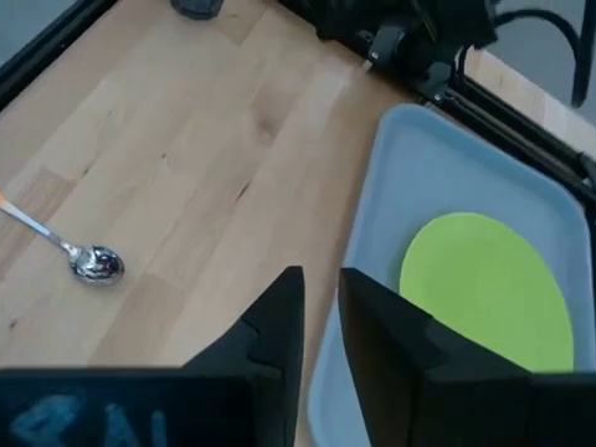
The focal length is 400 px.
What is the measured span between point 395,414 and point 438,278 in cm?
43.1

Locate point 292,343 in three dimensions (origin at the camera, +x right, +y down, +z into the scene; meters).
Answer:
(-0.001, 0.023, 0.076)

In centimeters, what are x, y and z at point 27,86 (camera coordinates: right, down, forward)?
(-26.7, -13.5, 38.2)

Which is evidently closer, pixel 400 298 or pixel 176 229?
pixel 400 298

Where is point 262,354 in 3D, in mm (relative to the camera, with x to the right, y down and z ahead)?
(-6, 20, 61)

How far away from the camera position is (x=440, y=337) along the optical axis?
0.227 ft

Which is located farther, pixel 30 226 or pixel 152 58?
pixel 152 58

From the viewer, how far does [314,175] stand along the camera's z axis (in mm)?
471

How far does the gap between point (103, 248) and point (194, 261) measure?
8.1cm

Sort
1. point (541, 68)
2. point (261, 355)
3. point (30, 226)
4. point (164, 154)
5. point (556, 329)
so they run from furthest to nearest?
1. point (541, 68)
2. point (556, 329)
3. point (164, 154)
4. point (30, 226)
5. point (261, 355)

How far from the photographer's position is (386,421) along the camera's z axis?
76mm

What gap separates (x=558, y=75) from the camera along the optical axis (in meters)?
2.607

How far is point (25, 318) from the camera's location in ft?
1.018

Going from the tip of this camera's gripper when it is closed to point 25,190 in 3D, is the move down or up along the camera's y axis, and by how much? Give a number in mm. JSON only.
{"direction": "up", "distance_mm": 48}

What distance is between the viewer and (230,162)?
43.6 centimetres

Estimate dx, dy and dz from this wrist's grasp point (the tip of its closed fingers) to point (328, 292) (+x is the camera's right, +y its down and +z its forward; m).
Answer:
(0.025, 0.054, 0.313)

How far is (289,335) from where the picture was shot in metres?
0.073

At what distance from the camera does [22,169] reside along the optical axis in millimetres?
350

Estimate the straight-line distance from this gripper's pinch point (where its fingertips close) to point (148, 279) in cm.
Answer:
28.9

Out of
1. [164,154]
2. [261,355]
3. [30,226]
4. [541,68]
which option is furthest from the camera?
[541,68]

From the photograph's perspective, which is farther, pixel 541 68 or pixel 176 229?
pixel 541 68

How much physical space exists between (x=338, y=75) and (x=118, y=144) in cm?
30.7

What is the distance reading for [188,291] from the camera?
368 millimetres

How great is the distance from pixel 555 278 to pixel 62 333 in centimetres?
59.8

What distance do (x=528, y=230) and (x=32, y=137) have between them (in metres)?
0.620

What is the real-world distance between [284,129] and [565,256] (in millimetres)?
444

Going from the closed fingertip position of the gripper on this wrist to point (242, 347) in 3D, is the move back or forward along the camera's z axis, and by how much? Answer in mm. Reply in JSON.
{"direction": "back", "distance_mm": 46}
